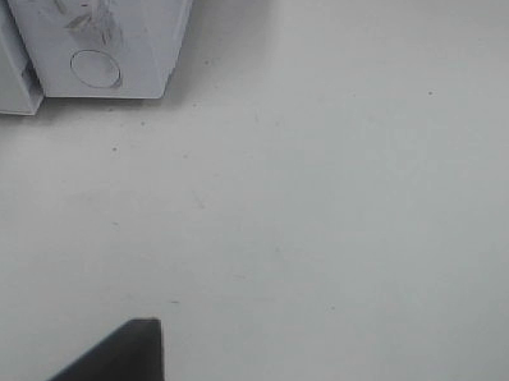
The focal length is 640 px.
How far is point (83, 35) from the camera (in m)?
0.467
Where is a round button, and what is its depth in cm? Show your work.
Pixel: (96, 68)
Edge pixels: (72, 69), (118, 69)
Size in pixels = 118 − 72 = 46 px
Physical size ≈ 3.4 cm
Depth = focal length × physical size / size in pixels = 640 × 3.4 / 46 = 47.3 cm
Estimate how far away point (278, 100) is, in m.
0.541
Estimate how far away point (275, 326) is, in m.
0.394
